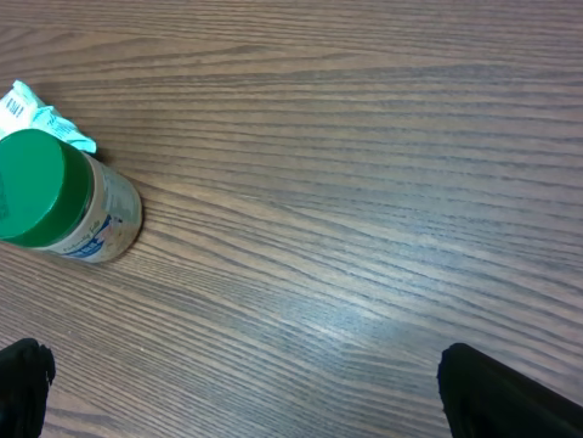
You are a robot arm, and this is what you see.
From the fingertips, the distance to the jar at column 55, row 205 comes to one hundred sixty-two millimetres.
